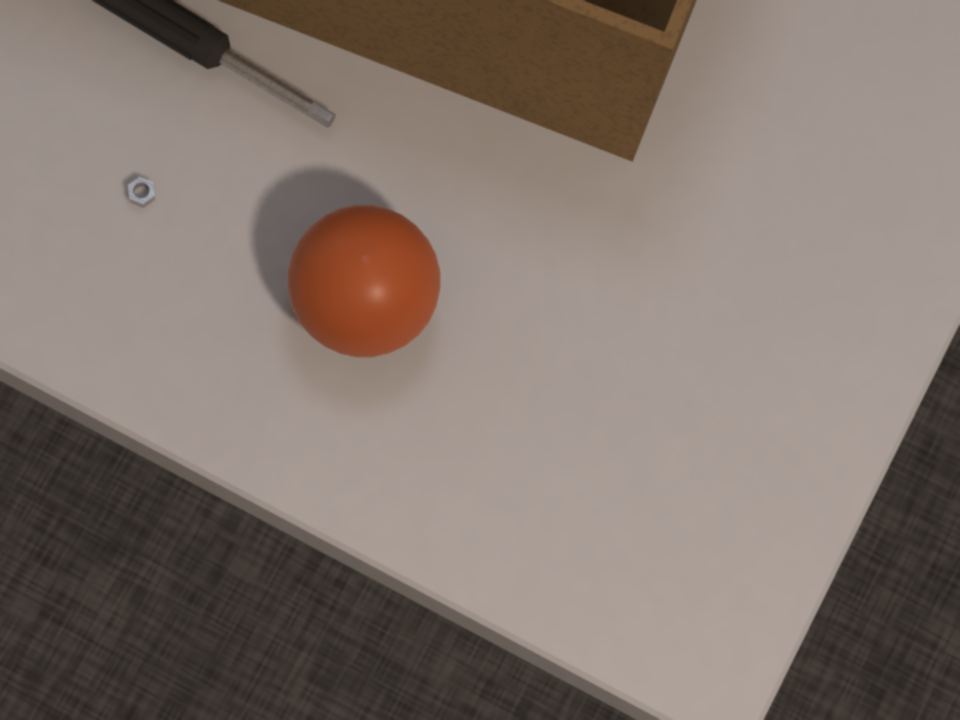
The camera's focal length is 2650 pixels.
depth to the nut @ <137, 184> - 101.3 centimetres.
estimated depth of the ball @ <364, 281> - 95.4 centimetres.
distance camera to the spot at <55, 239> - 100.9 centimetres.
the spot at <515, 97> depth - 101.4 centimetres.
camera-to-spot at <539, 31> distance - 94.5 centimetres.
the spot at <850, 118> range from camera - 104.1 centimetres.
